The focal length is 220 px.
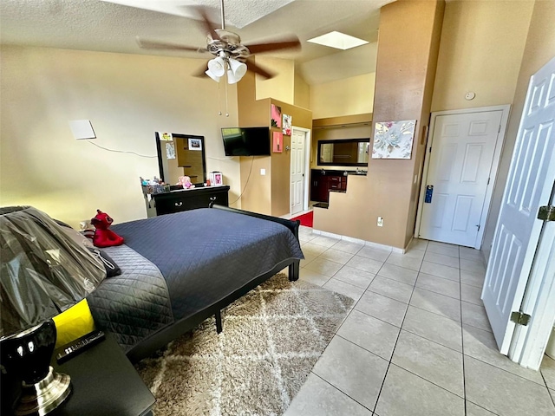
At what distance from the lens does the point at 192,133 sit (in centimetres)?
396

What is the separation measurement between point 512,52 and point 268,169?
368 cm

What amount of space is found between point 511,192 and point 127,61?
4.59m

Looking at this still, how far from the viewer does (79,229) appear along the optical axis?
301 centimetres

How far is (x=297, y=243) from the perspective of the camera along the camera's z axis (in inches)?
92.5

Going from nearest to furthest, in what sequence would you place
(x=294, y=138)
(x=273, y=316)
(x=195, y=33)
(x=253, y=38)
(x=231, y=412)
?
(x=231, y=412), (x=273, y=316), (x=195, y=33), (x=253, y=38), (x=294, y=138)

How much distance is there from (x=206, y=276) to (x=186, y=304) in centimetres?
21

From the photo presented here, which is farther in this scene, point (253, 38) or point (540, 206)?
point (253, 38)

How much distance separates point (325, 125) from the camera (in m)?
5.82

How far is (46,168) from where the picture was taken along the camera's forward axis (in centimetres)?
267

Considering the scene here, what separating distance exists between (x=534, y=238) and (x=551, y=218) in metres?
0.15

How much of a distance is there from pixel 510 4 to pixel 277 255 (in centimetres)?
409

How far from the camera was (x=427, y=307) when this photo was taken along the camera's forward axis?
6.84ft

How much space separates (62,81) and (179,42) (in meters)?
1.46

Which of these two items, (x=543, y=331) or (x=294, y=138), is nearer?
(x=543, y=331)

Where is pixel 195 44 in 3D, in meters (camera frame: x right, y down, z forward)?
(-1.06, -2.12, 2.90)

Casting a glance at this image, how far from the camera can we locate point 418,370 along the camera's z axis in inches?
57.9

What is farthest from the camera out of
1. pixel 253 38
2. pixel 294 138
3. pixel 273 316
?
pixel 294 138

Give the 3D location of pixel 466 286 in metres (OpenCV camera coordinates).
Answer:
(2.03, 0.85, 2.41)

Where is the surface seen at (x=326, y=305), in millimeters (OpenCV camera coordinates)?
(461, 917, 2102)

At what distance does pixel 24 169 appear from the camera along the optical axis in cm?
254

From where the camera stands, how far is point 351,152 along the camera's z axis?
241 inches

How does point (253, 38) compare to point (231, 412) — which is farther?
point (253, 38)
